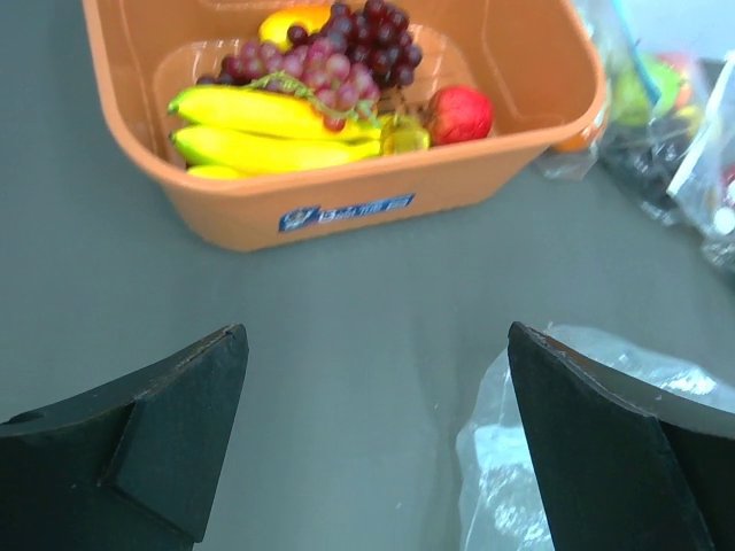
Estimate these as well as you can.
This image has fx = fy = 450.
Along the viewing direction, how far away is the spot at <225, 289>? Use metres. About 0.42m.
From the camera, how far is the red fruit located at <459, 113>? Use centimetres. About 44cm.
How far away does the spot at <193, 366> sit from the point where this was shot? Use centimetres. About 11cm.
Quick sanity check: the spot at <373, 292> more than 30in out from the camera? Nope.
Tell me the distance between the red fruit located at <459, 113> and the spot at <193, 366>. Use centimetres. About 40cm.
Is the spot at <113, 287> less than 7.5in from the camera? Nope.
